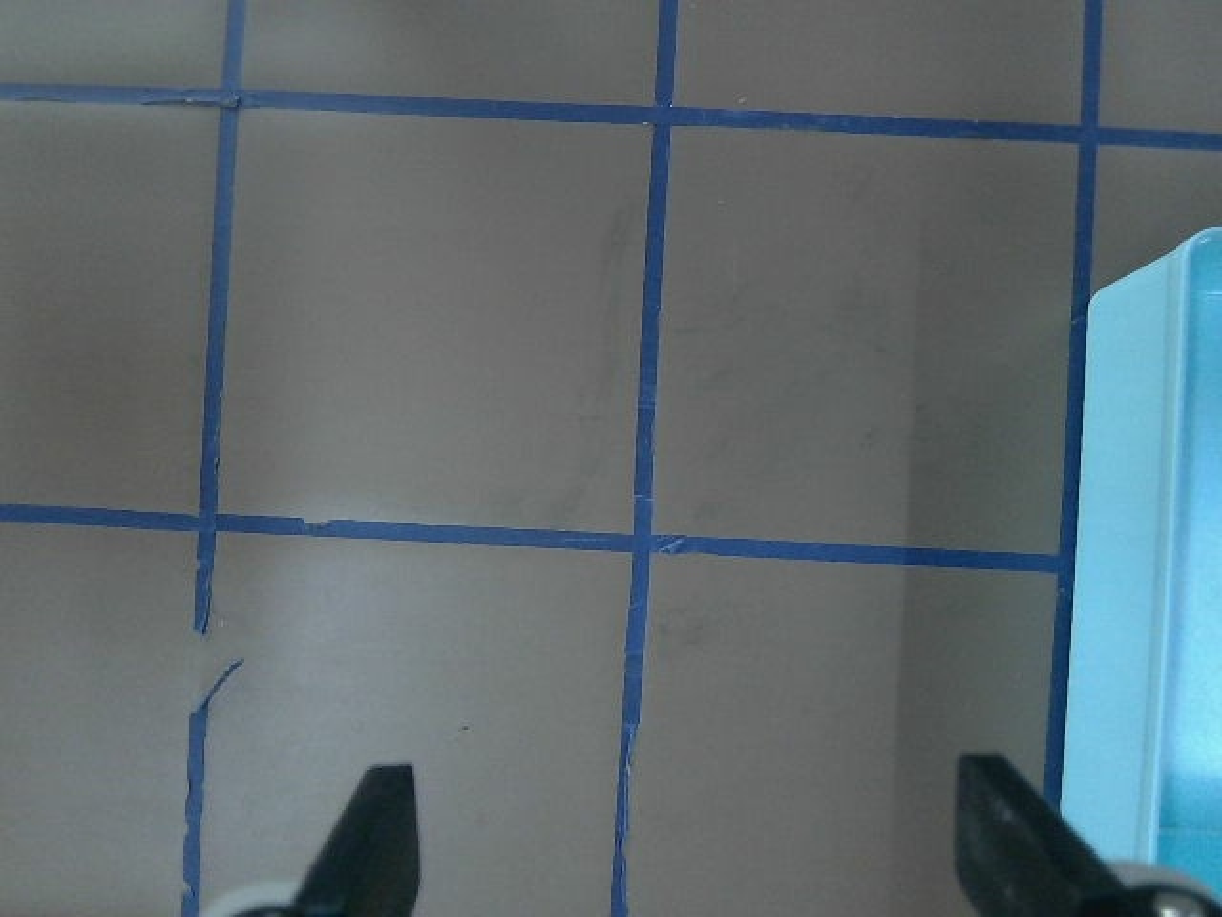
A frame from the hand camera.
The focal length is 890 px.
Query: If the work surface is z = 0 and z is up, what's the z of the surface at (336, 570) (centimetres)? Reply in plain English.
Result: It's 0.0 centimeters up.
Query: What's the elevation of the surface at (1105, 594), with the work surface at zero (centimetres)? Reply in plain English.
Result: Its height is 4.0 centimeters.
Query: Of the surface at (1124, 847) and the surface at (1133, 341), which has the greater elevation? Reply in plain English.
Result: The surface at (1124, 847) is higher.
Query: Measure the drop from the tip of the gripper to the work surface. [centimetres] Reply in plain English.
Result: I'd estimate 33.7 centimeters.
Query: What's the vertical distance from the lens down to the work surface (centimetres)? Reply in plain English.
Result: The camera is at 49.6 centimeters.
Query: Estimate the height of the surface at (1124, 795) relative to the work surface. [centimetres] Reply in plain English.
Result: It's 7.4 centimeters up.
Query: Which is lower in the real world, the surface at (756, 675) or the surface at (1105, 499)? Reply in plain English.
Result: The surface at (756, 675) is lower.
